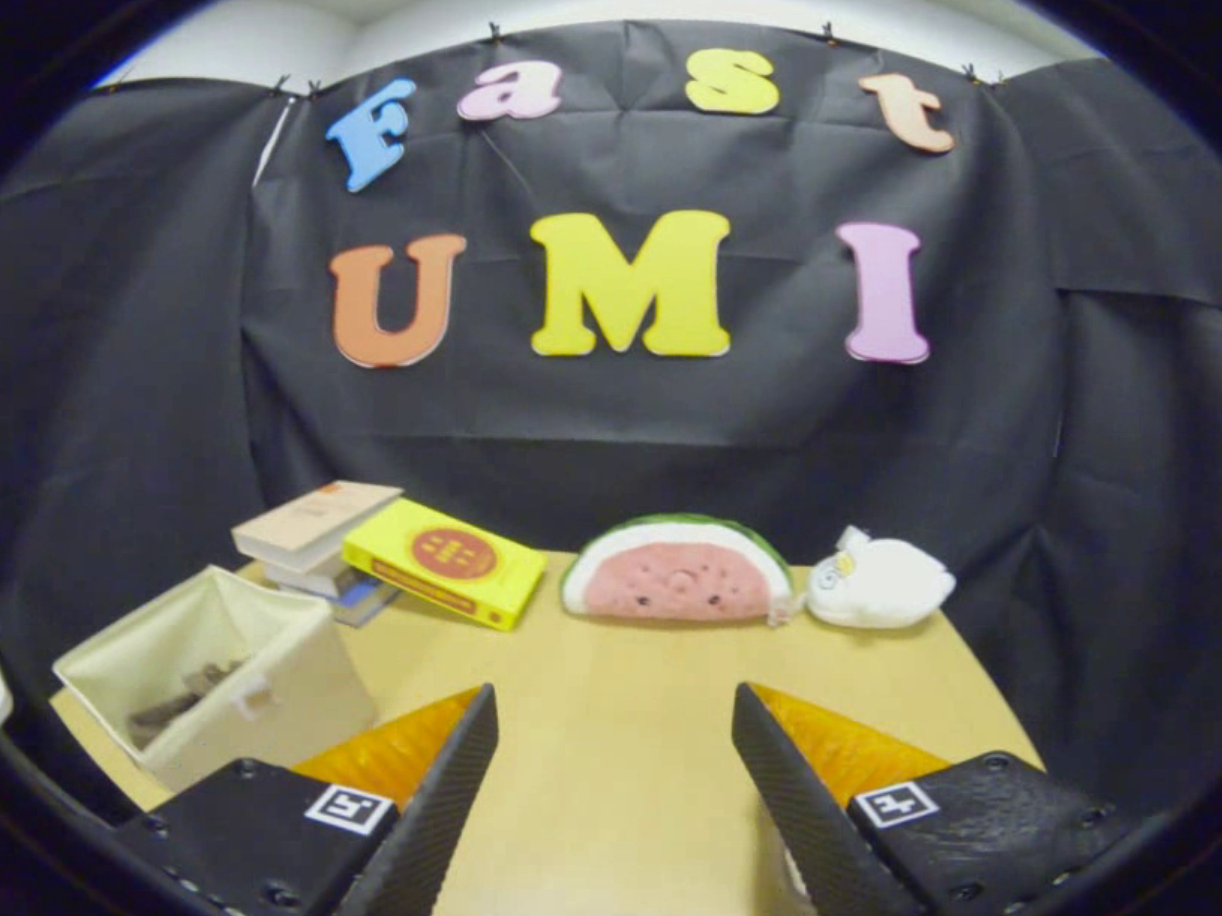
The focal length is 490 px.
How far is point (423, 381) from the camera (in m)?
0.90
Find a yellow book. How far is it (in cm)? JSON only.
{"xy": [456, 564], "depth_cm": 62.4}
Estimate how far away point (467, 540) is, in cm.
68.9
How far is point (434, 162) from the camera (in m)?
0.77
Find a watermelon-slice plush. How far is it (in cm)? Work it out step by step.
Pixel: (676, 564)
Endpoints: (572, 565), (789, 569)
Span in pixels = sqrt((789 - 572)^2 + (569 - 565)^2) = 217 px
Physical span ≈ 28.3 cm
Distance from the camera = focal length * physical span / span in pixels = 490 * 28.3 / 217 = 63.9 cm
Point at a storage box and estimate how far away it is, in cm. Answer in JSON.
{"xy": [290, 706], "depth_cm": 27.4}
